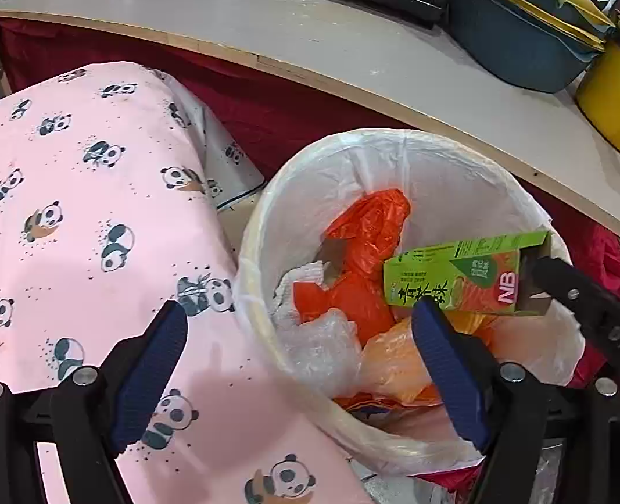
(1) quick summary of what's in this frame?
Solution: A gripper is over a lined trash bin holding plastic bags and a green carton, beside a pink panda-print cloth.
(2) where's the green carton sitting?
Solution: in the trash bin, on plastic bags
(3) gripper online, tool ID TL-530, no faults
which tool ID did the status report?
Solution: TL-530
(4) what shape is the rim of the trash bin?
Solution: The rim is round.
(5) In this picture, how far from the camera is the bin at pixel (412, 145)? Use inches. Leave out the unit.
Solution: 11.3
